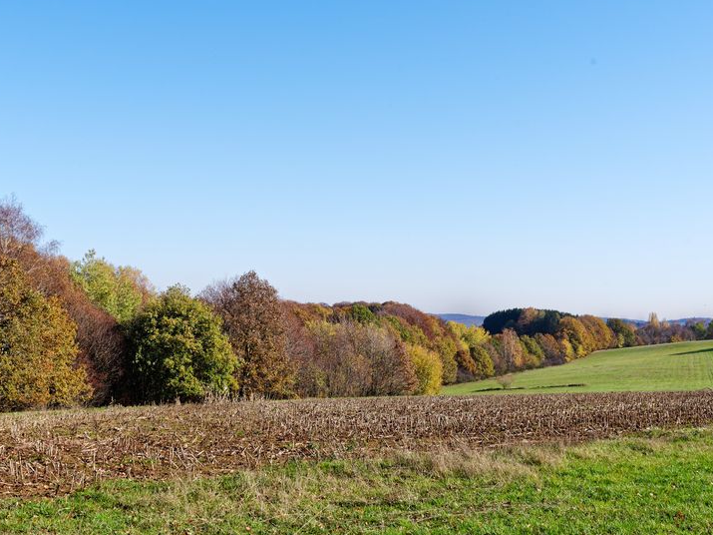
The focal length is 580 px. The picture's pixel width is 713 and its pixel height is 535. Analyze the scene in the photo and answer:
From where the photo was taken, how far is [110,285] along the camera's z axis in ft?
230

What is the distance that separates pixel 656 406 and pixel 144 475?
30042 millimetres

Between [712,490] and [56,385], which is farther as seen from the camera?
[56,385]

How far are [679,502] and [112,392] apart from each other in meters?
51.8

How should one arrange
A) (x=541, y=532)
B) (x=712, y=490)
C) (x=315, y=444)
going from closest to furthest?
(x=541, y=532) → (x=712, y=490) → (x=315, y=444)

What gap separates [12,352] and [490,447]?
33.6 meters

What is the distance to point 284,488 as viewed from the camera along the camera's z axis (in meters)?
16.2

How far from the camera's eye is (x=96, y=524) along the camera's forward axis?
42.3 feet

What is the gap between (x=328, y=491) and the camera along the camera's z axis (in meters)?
15.9

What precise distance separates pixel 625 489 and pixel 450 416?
16.4 metres

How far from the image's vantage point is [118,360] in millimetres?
54997

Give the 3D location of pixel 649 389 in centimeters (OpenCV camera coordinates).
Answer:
(3262, 1367, 6660)

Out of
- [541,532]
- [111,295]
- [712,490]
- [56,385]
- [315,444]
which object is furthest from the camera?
[111,295]

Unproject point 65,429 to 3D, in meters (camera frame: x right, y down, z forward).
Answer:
(-11.97, 6.66, 23.07)

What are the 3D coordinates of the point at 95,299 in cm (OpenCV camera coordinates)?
(-3175, 395, 6844)

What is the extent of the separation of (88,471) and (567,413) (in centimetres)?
2517

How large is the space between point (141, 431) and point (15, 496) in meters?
8.98

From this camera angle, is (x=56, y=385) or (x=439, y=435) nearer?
(x=439, y=435)

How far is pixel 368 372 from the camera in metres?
77.2

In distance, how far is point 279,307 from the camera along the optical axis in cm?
6447

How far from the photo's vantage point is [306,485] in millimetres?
16504

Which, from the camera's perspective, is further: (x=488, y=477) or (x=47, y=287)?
(x=47, y=287)

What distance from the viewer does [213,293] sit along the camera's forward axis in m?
69.3
